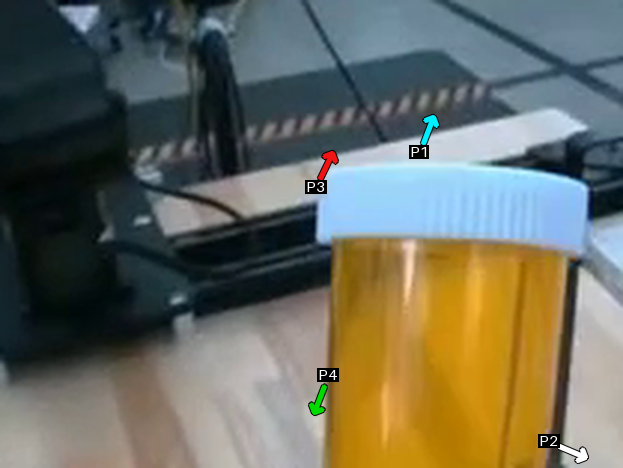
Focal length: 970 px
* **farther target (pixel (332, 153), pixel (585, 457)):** pixel (332, 153)
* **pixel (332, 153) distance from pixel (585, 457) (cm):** 238
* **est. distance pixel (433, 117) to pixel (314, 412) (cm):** 253
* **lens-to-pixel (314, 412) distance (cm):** 48
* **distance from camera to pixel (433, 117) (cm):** 295
